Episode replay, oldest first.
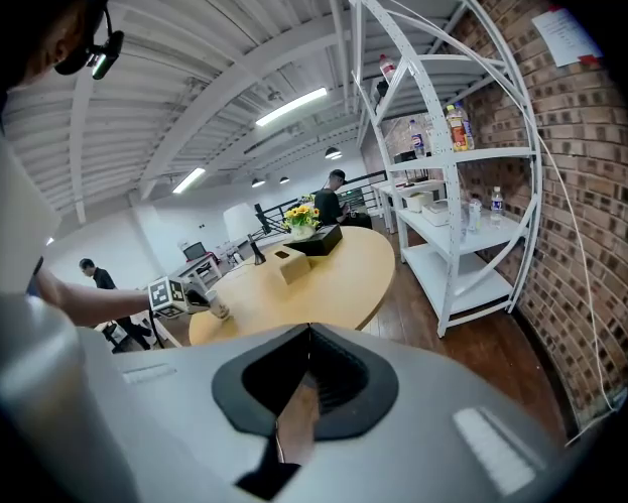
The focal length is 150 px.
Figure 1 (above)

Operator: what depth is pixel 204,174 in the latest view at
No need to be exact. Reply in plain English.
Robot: The estimated depth of pixel 204,174 in the latest view from the camera is 360 cm.
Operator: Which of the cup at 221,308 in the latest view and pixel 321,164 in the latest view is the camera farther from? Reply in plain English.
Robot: Ranking the cup at 221,308 in the latest view and pixel 321,164 in the latest view by depth, the farther comes out as pixel 321,164 in the latest view.
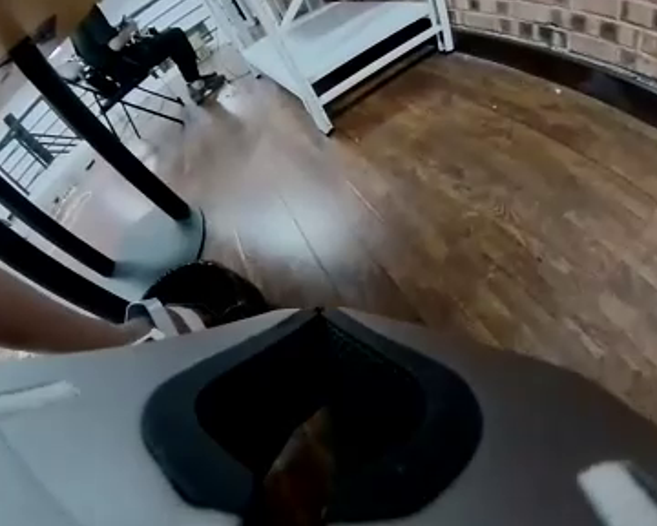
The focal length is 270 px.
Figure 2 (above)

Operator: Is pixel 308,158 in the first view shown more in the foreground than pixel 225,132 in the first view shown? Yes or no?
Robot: No.
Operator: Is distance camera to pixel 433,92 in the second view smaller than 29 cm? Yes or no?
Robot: No.
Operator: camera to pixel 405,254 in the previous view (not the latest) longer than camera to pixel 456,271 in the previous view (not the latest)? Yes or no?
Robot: Yes.
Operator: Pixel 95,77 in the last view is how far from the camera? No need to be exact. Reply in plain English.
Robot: The distance between the lens and pixel 95,77 in the last view is 96 cm.
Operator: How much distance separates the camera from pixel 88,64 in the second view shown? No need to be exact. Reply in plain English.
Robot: The distance between the lens and pixel 88,64 in the second view shown is 92 cm.
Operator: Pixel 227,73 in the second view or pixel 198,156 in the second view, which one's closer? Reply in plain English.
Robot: In the depth comparison of pixel 198,156 in the second view and pixel 227,73 in the second view, the closer one is pixel 198,156 in the second view.
